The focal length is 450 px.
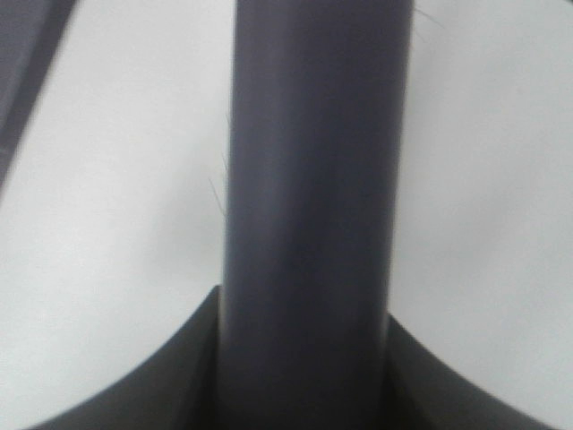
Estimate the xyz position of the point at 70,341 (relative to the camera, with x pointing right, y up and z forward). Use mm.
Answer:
(-103, -68, 215)

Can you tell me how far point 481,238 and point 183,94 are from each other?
0.549ft

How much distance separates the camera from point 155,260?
213 millimetres

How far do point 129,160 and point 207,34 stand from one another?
6.6cm

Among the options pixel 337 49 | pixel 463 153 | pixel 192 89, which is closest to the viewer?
pixel 337 49

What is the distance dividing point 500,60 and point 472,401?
0.204 meters

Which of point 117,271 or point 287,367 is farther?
point 117,271

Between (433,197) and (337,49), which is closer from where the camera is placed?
(337,49)

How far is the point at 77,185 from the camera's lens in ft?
0.664

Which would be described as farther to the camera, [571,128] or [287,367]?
[571,128]

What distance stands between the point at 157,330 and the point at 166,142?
9.1cm

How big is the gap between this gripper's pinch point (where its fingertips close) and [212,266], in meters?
0.104

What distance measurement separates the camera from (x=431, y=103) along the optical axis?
224mm

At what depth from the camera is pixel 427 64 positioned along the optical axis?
221 millimetres

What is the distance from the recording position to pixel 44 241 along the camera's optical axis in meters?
0.206

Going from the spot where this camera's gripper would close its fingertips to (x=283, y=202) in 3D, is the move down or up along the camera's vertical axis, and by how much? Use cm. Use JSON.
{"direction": "up", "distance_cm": 3.1}

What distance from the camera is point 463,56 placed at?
223 mm

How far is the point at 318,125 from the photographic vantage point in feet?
0.246

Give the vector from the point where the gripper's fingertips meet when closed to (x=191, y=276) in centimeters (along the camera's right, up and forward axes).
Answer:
(-4.7, -0.6, 9.7)

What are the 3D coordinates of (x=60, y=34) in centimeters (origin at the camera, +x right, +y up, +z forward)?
(-9.5, 6.9, 19.0)

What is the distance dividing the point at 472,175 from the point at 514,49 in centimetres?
6.5

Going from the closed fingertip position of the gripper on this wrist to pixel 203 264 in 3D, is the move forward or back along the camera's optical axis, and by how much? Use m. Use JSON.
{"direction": "forward", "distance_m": 0.097}

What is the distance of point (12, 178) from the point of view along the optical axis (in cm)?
19.9

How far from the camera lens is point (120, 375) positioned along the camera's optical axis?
221 mm

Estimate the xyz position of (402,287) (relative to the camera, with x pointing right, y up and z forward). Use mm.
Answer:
(61, -46, 235)

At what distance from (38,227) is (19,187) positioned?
1.9 centimetres

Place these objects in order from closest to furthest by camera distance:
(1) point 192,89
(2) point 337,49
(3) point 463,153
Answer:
1. (2) point 337,49
2. (1) point 192,89
3. (3) point 463,153
